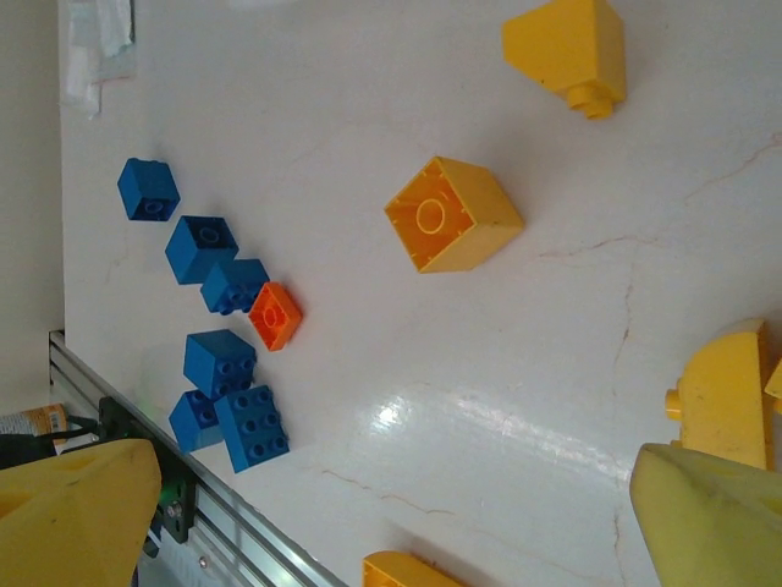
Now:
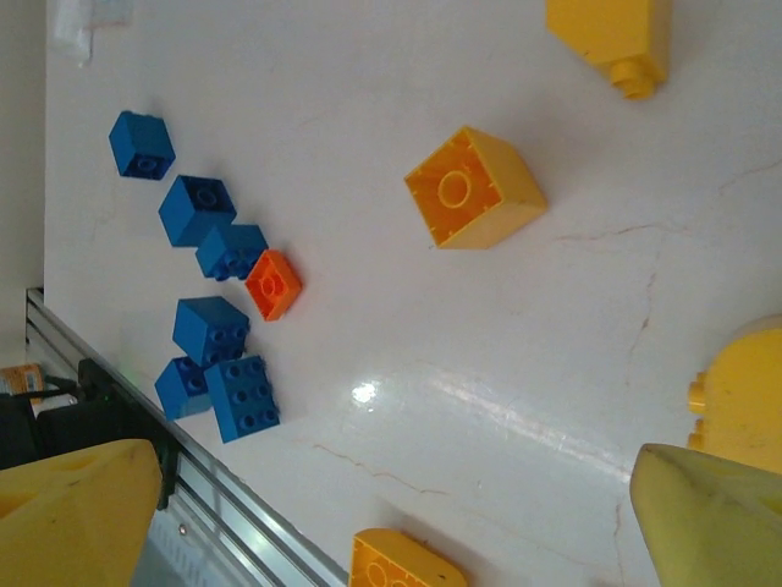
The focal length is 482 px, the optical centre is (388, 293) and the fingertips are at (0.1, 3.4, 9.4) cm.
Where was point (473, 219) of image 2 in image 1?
[449, 244]
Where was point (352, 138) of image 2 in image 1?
[340, 171]
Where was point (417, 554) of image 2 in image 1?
[425, 575]
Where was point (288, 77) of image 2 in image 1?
[280, 117]
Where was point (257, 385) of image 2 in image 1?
[265, 414]
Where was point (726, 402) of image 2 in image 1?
[700, 408]
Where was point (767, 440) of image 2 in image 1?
[741, 445]
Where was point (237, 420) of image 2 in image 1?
[247, 449]
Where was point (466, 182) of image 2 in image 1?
[441, 209]
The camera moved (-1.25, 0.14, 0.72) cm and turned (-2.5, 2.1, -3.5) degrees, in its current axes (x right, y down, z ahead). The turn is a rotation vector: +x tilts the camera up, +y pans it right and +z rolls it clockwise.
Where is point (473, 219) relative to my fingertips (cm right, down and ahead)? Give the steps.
Match in image 1: (449, 244)
Lens distortion: small
Without the rotation = (449, 244) rotated by (2.5, -2.1, 3.5) degrees = (435, 226)
Parallax in x = 435 - 473 = -38 px
Pixels from centre = 435 - 388 = 47 px
Depth = (focal length * move right - pixels from centre * move ahead) / parallax = (482 * (-1.25) - 47 * 0.72) / (-38) = (-602.5 - 33.84) / (-38) = -636.34 / (-38) = 16.7 cm
Right of the camera = (x - centre x) * depth / focal length = (473 - 388) * 16.7 / 482 = 2.9 cm
Down from the camera = (y - centre y) * depth / focal length = (219 - 293) * 16.7 / 482 = -2.6 cm
Offset = (right, down, depth) - fingertips = (2.9, -2.6, 16.7) - (0.1, 3.4, 9.4) = (2.8, -6.0, 7.3) cm
Between the fingers? no
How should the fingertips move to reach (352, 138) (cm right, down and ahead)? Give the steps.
Match in image 1: (340, 171)
Lens distortion: small
Without the rotation = (340, 171) rotated by (2.5, -2.1, 3.5) degrees = (330, 145)
Parallax in x = 330 - 352 = -22 px
Pixels from centre = 330 - 388 = -58 px
Depth = (focal length * move right - pixels from centre * move ahead) / parallax = (482 * (-1.25) - (-58) * 0.72) / (-22) = (-602.5 - (-41.76)) / (-22) = -560.74 / (-22) = 25.5 cm
Right of the camera = (x - centre x) * depth / focal length = (352 - 388) * 25.5 / 482 = -1.9 cm
Down from the camera = (y - centre y) * depth / focal length = (138 - 293) * 25.5 / 482 = -8.2 cm
Offset = (right, down, depth) - fingertips = (-1.9, -8.2, 25.5) - (0.1, 3.4, 9.4) = (-2.0, -11.6, 16.1) cm
Between the fingers? no
